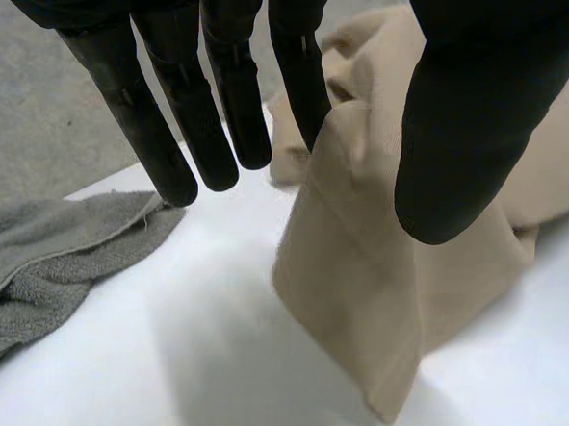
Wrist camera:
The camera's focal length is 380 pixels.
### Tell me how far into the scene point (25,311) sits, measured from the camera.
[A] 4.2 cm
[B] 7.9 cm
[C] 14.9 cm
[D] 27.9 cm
[D] 27.9 cm

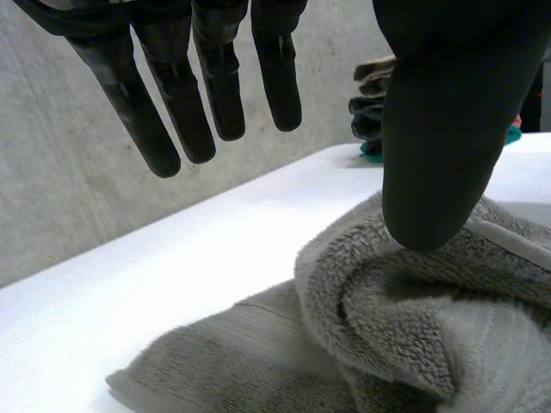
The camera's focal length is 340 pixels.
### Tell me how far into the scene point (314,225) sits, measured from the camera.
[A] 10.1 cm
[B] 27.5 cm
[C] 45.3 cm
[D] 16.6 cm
[C] 45.3 cm

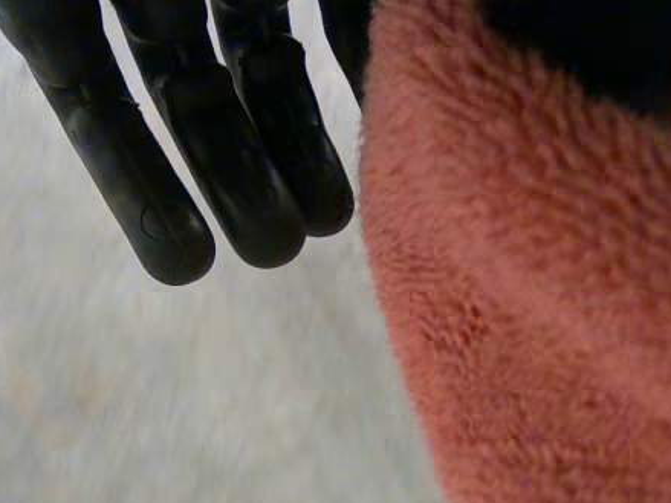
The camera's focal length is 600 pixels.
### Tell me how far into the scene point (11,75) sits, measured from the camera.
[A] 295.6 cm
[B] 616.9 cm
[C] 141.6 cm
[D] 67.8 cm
[D] 67.8 cm

